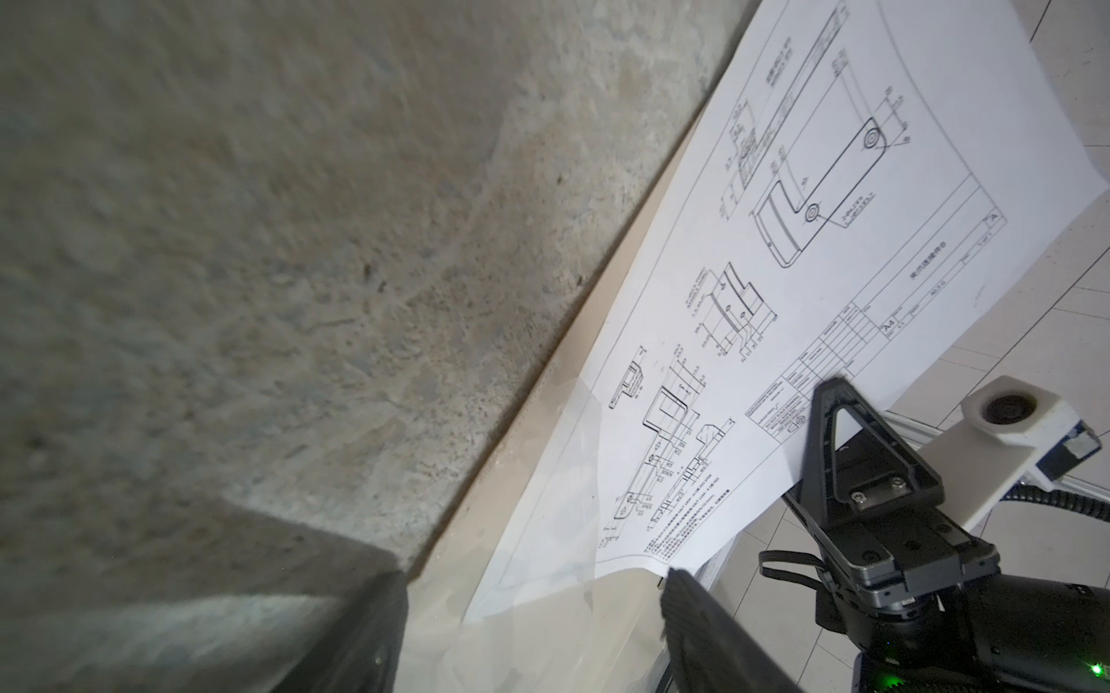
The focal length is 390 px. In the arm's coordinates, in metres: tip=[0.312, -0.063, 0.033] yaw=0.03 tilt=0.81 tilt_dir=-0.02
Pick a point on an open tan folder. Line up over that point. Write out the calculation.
Open tan folder: at (564, 365)
Spot straight below the gripper: (474, 530)
Gap right in the picture ≈ 0.034 m
Gap up in the picture ≈ 0.036 m
Picture right, in the arm's axes = (cos(yaw), sin(yaw)) = (cos(0.03), sin(0.03)) = (1.000, 0.030)
Picture up, in the arm's axes = (-sin(yaw), cos(yaw)) = (-0.030, 1.000)
Move = gap right · picture right + gap up · picture up = 0.034 · (1.000, 0.030) + 0.036 · (-0.030, 1.000) = (0.033, 0.037) m
Target = tip + move = (0.312, -0.063) + (0.033, 0.037) = (0.345, -0.026) m
Length of the move = √(0.033² + 0.037²) = 0.050 m
Already lined up (within 0.02 m)? 0.050 ≥ 0.02, so no
